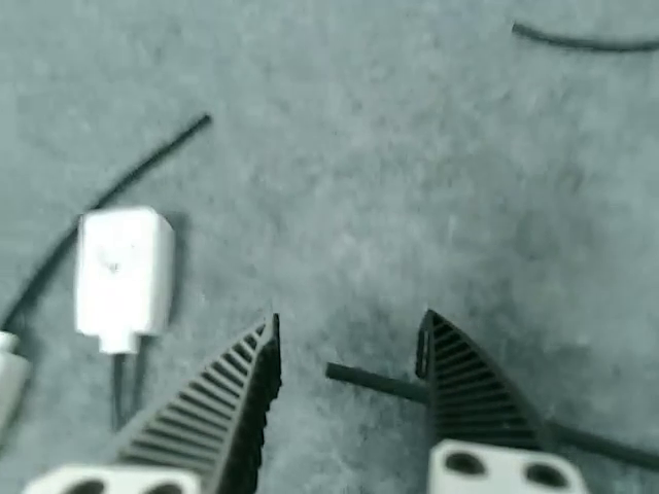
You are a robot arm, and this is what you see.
(1) How far away from the viewer does the white outlet socket at (125, 272) sit?
Solution: 17.8 centimetres
(2) Depth of point (122, 72) from the viewer?
Solution: 23.9 centimetres
(3) distance camera point (353, 263)
Solution: 19.3 centimetres
(4) What is the Euclidean distance between the white outlet socket at (125, 272) and point (122, 72)?
Solution: 12.0 centimetres
(5) how about point (523, 306), is it farther than 30 centimetres from the camera
Reply YES or NO.
Solution: NO
(6) Let me know the depth of point (386, 273).
Solution: 19.0 centimetres
